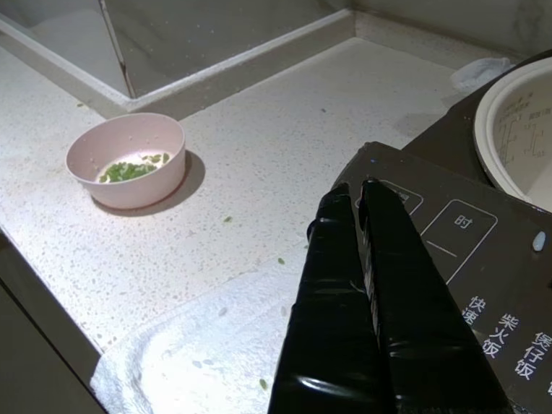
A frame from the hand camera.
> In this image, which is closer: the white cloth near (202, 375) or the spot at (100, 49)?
The white cloth near (202, 375).
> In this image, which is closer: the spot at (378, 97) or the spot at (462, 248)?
The spot at (462, 248).
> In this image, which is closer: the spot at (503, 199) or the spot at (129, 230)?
The spot at (503, 199).
